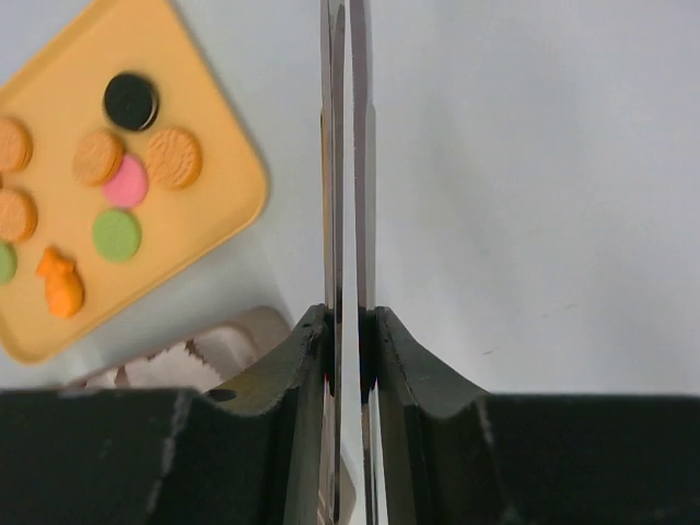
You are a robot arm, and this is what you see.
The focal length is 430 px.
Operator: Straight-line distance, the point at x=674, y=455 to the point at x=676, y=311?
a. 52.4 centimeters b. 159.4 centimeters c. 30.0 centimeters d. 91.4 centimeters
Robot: c. 30.0 centimeters
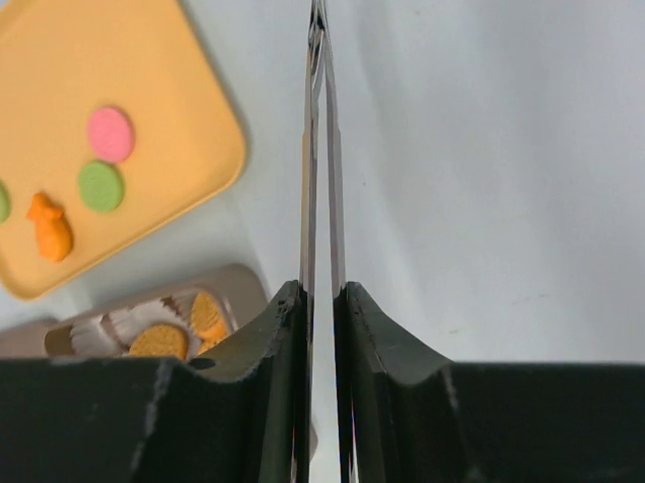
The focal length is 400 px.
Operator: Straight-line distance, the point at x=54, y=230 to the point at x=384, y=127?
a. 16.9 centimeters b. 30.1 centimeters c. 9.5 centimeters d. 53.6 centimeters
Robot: b. 30.1 centimeters
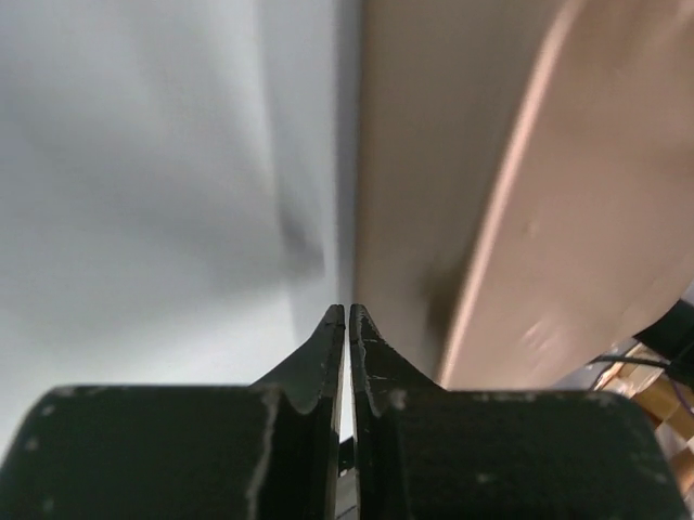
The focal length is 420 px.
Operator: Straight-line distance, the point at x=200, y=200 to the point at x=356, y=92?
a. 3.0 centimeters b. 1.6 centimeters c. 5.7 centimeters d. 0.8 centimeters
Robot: c. 5.7 centimeters
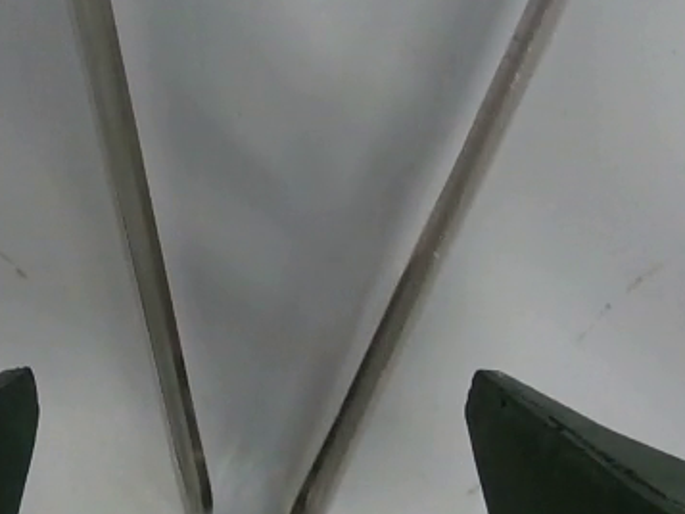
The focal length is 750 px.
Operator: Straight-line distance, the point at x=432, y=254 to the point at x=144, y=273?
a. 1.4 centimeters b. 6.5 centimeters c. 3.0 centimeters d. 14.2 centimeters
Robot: b. 6.5 centimeters
